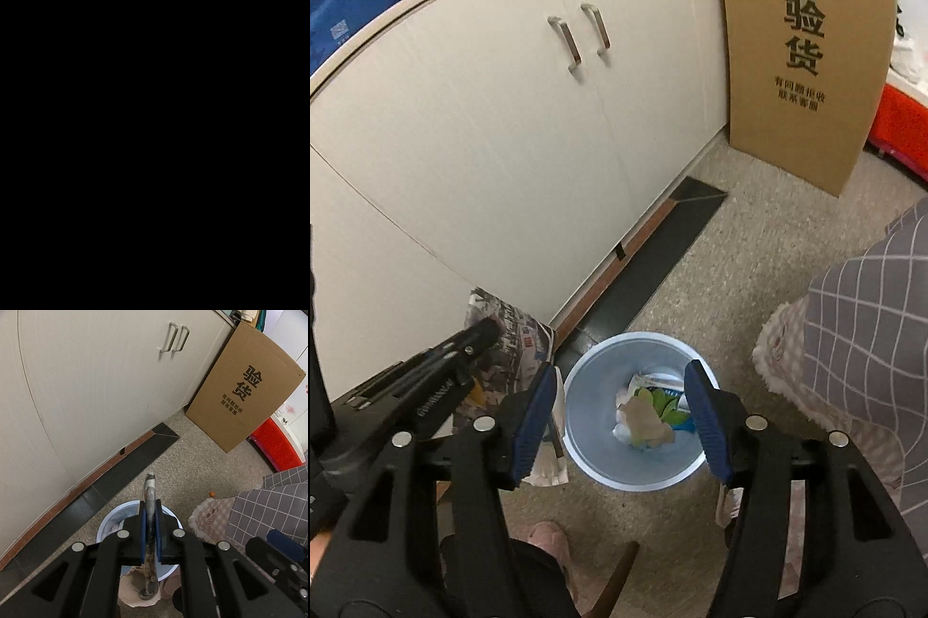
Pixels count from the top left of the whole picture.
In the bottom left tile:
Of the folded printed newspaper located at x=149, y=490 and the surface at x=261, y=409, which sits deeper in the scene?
The surface at x=261, y=409, it's more distant.
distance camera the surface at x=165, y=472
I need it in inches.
The depth is 30.5 inches.
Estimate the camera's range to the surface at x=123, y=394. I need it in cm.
37.4 centimeters or so.
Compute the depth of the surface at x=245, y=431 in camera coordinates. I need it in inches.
Estimated at 31.7 inches.
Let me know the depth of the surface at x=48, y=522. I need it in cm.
49.7 centimeters from the camera.
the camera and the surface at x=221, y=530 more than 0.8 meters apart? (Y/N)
N.
